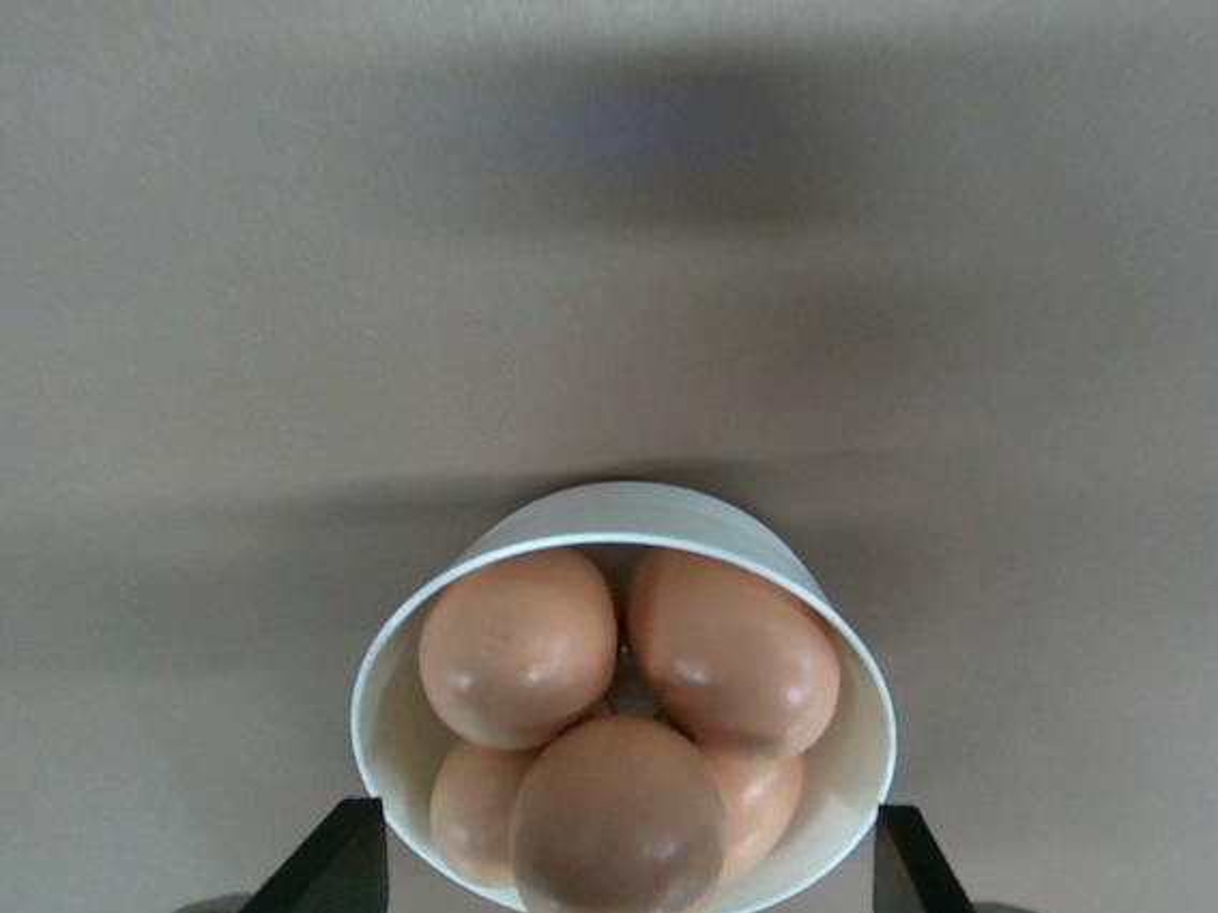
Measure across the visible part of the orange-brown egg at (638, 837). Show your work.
Actual size ~ 4.1 cm
Edge pixels: (512, 837), (725, 837)
Apparent size = 725 - 512 = 213 px
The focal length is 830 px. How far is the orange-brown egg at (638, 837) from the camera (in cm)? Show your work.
Distance = focal length * actual size / apparent size = 830 * 4.1 / 213 = 16.0 cm
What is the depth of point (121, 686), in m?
0.233
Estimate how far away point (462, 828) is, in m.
0.191
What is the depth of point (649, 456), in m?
0.198
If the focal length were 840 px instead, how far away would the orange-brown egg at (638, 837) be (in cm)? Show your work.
Distance = focal length * actual size / apparent size = 840 * 4.1 / 213 = 16.2 cm
